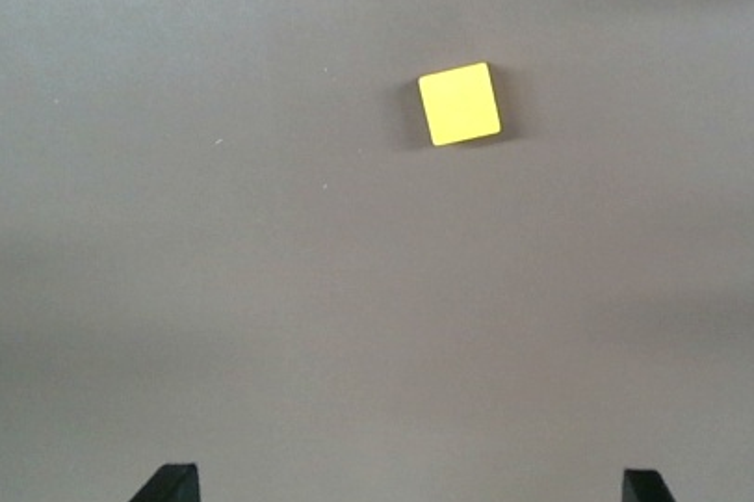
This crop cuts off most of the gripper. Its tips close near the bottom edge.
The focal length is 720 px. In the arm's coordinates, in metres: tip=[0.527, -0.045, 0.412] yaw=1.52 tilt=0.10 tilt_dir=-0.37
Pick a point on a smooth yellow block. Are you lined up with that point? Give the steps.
Smooth yellow block: at (457, 93)
Where the gripper would land: (463, 189)
Error right in the picture ≈ -0.002 m
Error up in the picture ≈ 0.076 m
Picture right, in the arm's axes = (cos(yaw), sin(yaw)) = (cos(1.52), sin(1.52)) = (0.051, 0.999)
Picture up, in the arm's axes = (-sin(yaw), cos(yaw)) = (-0.999, 0.051)
Move = error right × picture right + error up × picture up = -0.002 × (0.051, 0.999) + 0.076 × (-0.999, 0.051) = (-0.076, 0.002) m
Target = tip + move = (0.527, -0.045) + (-0.076, 0.002) = (0.451, -0.043) m
Length of the move = √((-0.076)² + 0.002²) = 0.076 m
Lined up (within 0.02 m)? 0.076 ≥ 0.02, so no
